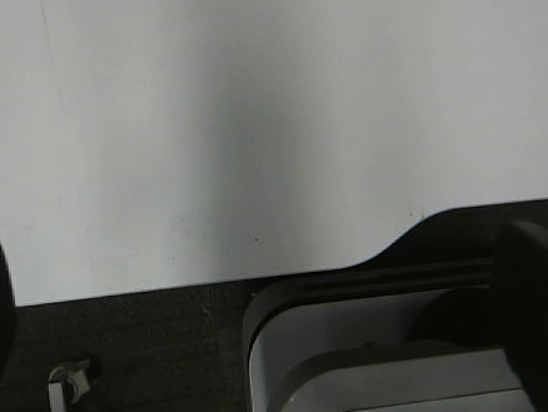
distance from camera to the spot at pixel <347, 316>? Measure in mm. -> 923 mm
Check whether the distance from the camera to the spot at pixel <320, 189> exceeds 130 mm. True or false? -> True
distance camera the spot at pixel <423, 398>
Measure in mm. -> 567 mm
Say how far the spot at pixel <537, 26> is from the spot at pixel <423, 398>. Measure in mm. -> 359 mm
